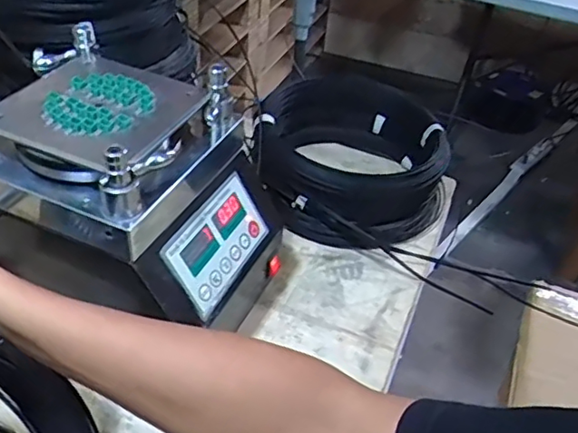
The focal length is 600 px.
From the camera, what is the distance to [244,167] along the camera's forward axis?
0.698 meters

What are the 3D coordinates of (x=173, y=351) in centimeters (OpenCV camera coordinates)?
(-7.0, 8.2, 36.1)

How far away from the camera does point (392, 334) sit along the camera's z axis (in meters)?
0.773

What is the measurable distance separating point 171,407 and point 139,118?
326 millimetres

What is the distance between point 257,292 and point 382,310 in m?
0.169

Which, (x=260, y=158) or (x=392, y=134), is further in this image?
(x=392, y=134)

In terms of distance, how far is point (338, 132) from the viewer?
3.491 ft

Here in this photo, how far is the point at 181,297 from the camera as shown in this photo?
23.60 inches

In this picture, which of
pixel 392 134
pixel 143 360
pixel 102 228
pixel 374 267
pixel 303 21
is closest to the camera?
pixel 143 360

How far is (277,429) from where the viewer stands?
356mm

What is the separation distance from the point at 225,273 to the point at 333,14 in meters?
2.399

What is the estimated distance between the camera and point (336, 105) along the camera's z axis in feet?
3.499

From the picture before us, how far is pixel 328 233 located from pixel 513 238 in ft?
4.836

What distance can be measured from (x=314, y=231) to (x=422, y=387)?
2.697ft

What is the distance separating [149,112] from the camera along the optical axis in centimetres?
60.2

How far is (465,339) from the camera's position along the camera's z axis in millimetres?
1852

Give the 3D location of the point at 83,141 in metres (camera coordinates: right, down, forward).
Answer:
(-0.192, -0.070, 0.559)

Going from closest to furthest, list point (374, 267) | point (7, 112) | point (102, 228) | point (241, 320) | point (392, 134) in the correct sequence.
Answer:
point (102, 228) → point (7, 112) → point (241, 320) → point (374, 267) → point (392, 134)

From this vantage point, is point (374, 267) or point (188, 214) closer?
point (188, 214)

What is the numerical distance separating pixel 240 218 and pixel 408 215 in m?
0.308

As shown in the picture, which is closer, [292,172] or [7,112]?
[7,112]

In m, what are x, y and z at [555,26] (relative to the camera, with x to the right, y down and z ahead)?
(0.867, -0.617, 1.940)

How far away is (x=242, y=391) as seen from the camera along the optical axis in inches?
14.09
